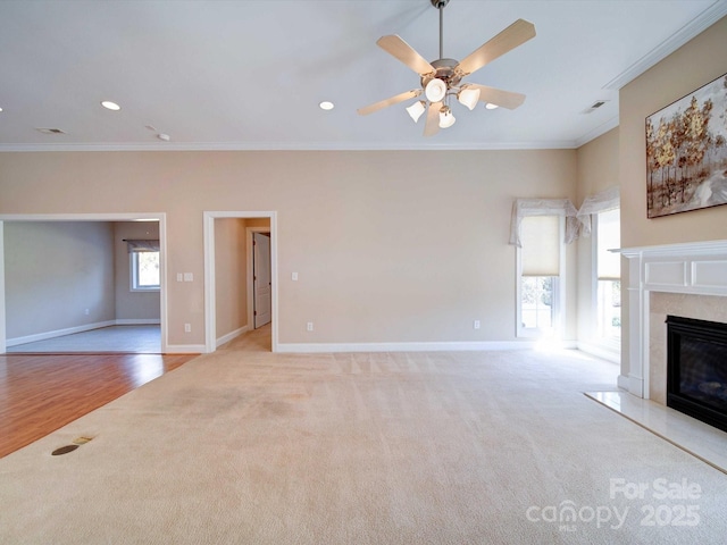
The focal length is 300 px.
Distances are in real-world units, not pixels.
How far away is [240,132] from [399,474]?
4282 millimetres

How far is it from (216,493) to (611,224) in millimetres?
5144

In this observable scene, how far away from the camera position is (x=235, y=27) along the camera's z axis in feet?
7.46

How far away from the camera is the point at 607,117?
3.73 m

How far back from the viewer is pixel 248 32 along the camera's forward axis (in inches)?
91.2

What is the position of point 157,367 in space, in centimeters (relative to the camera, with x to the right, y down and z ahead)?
(-270, 124, 393)

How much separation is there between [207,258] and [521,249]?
4.77 meters

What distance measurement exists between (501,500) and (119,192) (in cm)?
574

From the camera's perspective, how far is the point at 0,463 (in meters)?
1.96

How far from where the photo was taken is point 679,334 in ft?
8.52

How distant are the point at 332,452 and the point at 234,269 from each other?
4370 millimetres

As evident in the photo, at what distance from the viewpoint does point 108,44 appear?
244cm

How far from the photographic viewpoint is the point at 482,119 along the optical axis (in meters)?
3.68

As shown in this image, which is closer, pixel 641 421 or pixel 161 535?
pixel 161 535

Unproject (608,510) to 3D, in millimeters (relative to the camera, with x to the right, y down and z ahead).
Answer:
(1262, 1227, 1549)

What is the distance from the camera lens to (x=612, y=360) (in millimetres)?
3910

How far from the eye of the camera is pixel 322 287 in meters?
4.55

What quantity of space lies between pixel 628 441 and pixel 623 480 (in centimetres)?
57

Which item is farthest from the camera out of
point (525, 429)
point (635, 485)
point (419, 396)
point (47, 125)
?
point (47, 125)

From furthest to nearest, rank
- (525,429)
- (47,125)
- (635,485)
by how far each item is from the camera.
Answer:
(47,125), (525,429), (635,485)

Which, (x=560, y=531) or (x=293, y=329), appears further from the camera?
(x=293, y=329)

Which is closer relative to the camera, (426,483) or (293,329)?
(426,483)

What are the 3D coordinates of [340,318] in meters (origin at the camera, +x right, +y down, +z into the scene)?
(-0.35, 0.70, 4.55)
